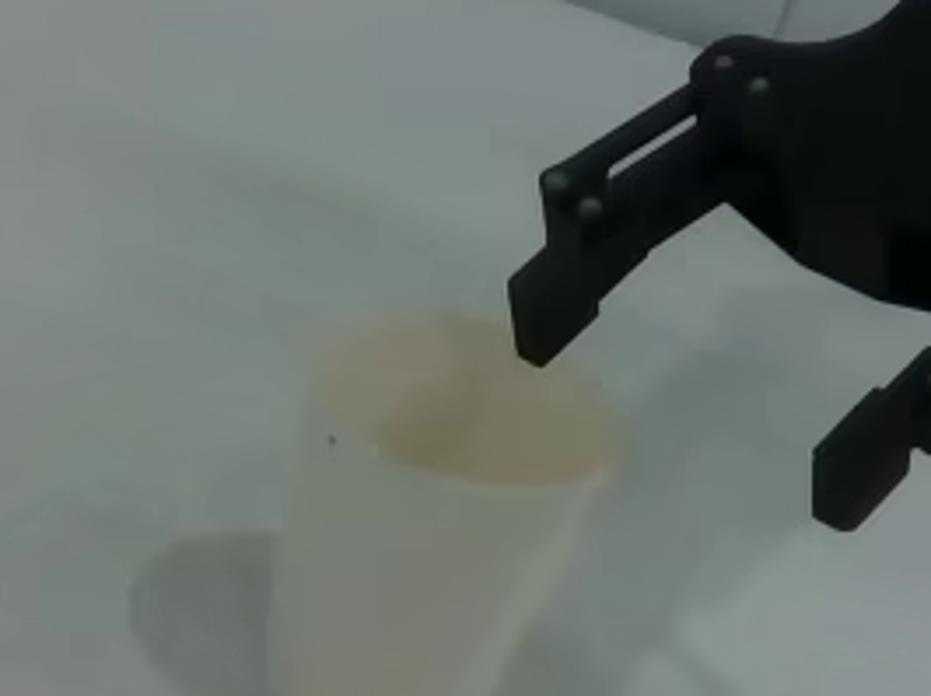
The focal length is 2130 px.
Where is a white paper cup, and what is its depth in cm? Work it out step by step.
Position in the image: (397, 589)
Opposite edges: (294, 474), (549, 597)
Size in the image = √((549 - 294)² + (597 - 474)²) = 283 px
Actual size ≈ 6.1 cm
Distance from the camera = focal length × actual size / size in the image = 2130 × 6.1 / 283 = 45.9 cm
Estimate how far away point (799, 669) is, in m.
0.540
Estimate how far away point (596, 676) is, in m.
0.515
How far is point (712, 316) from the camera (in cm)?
68.9
